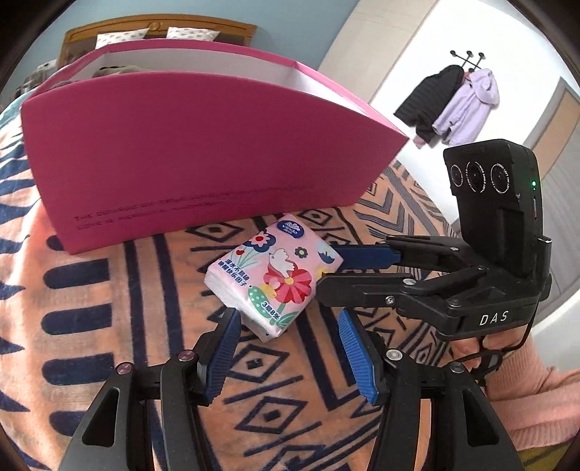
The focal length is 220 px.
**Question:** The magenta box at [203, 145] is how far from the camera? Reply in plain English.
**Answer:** About 9.7 cm.

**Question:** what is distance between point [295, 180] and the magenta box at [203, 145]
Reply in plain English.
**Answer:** Straight line: 8.0 cm.

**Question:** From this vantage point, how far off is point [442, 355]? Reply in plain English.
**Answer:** 17.6 cm, roughly.

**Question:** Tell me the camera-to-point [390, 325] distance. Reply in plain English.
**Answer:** 17.3 cm or so.

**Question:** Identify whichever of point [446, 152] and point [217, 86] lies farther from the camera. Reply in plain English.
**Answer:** point [446, 152]

